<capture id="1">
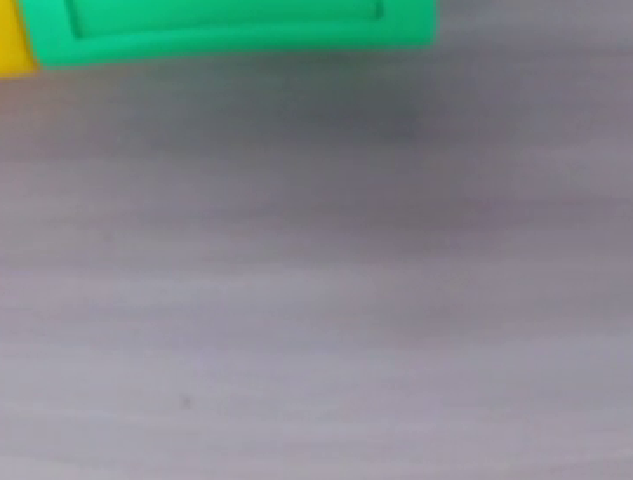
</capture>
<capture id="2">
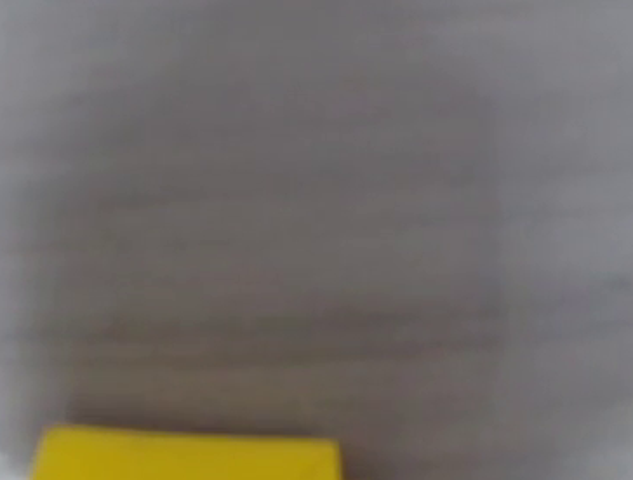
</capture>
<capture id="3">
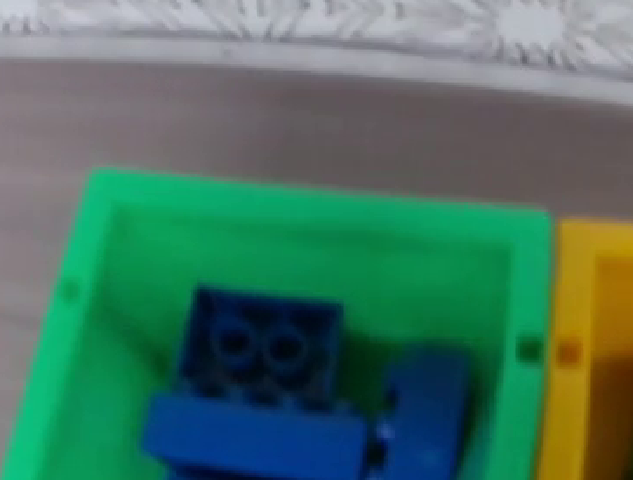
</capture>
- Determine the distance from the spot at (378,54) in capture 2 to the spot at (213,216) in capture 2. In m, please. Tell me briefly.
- ~0.025 metres
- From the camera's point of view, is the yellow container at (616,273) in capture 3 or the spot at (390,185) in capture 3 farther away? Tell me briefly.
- Looks like the spot at (390,185) in capture 3.
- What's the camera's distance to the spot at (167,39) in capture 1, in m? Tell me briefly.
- It's roughly 0.199 metres from the lens.
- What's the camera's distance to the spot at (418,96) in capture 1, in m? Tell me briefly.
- Around 0.226 metres.
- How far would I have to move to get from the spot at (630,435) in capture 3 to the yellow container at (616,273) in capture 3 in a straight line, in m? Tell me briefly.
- They're about 0.075 metres apart.
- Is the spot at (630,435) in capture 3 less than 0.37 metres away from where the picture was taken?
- yes
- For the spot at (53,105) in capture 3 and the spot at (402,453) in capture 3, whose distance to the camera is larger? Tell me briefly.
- I think the spot at (53,105) in capture 3.
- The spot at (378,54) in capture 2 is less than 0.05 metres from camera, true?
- no
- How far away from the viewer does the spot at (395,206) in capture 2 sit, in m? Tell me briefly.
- Roughly 0.080 metres.
